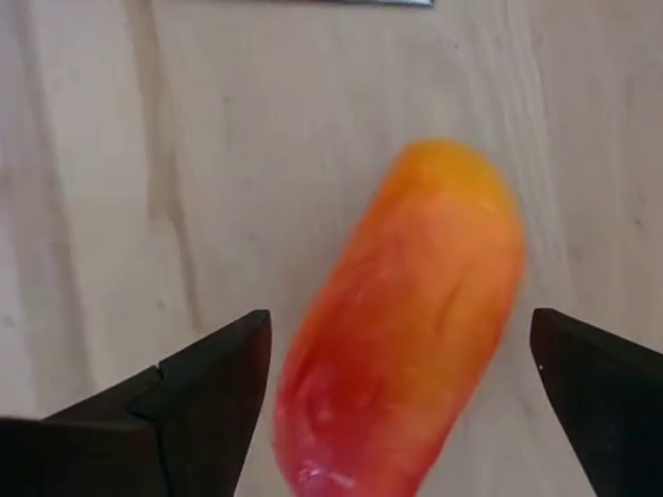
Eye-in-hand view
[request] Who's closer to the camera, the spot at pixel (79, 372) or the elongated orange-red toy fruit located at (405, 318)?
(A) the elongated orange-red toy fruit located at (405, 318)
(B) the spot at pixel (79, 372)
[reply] (A) the elongated orange-red toy fruit located at (405, 318)
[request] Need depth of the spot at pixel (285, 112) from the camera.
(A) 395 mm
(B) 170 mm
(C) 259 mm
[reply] (B) 170 mm
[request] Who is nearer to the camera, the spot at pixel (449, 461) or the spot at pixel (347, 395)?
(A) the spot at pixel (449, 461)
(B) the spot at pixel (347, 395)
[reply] (B) the spot at pixel (347, 395)
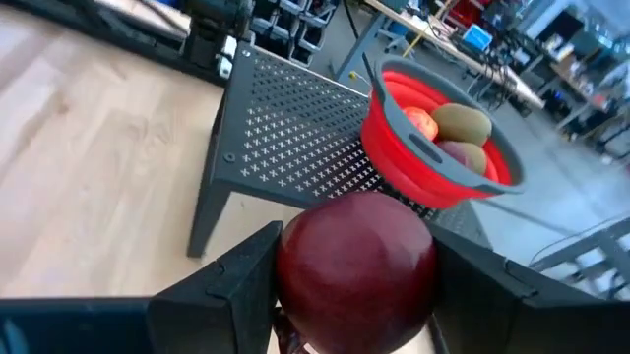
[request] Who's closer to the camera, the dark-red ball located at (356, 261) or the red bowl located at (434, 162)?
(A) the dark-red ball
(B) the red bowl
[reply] (A) the dark-red ball
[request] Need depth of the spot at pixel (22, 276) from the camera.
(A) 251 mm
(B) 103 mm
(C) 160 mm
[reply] (A) 251 mm
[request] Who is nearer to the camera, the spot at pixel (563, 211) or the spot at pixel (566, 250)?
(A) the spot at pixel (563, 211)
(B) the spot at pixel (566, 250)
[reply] (B) the spot at pixel (566, 250)
